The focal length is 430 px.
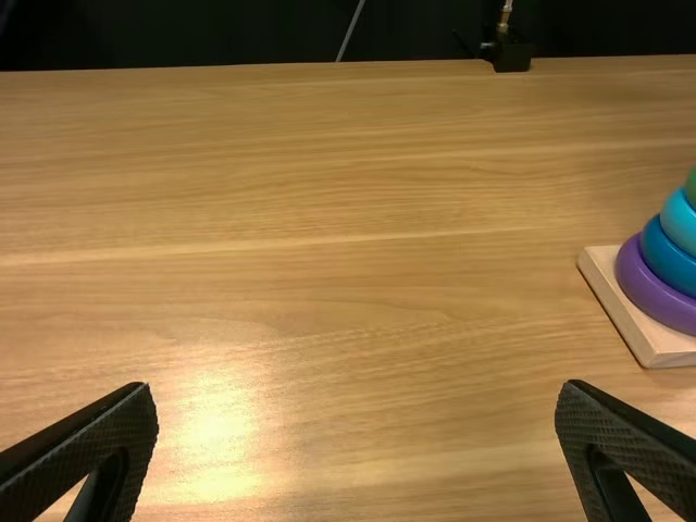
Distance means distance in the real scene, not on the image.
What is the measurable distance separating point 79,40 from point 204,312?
503 mm

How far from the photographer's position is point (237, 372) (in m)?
0.234

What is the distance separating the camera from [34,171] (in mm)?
371

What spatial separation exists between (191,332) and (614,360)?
0.246m

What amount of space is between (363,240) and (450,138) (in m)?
0.177

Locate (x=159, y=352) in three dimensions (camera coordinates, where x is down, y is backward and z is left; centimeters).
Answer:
(5.4, -24.1, 11.0)

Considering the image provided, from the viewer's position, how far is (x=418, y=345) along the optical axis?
24.7 centimetres

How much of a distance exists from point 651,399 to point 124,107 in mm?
531

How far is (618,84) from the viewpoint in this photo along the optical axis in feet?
1.725

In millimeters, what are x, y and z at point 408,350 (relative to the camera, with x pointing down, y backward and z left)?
(53, -245, -33)

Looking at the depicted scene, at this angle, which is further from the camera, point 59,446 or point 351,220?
point 351,220

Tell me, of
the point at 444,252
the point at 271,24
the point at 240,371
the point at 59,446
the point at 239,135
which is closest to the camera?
the point at 59,446

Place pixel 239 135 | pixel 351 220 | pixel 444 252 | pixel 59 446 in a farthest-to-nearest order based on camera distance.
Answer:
1. pixel 239 135
2. pixel 351 220
3. pixel 444 252
4. pixel 59 446

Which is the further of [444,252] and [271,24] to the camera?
[271,24]

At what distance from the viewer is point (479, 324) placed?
0.259 m

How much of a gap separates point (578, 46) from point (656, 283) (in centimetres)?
51.6

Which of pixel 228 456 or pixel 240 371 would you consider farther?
pixel 240 371

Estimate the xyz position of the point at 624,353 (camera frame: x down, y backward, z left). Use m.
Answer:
(0.055, -0.245, -0.159)

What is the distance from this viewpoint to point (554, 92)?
0.504 metres

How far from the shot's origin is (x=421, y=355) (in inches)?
9.57

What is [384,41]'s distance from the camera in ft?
1.886

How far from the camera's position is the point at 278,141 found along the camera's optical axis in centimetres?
41.2

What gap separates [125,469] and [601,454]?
78 millimetres
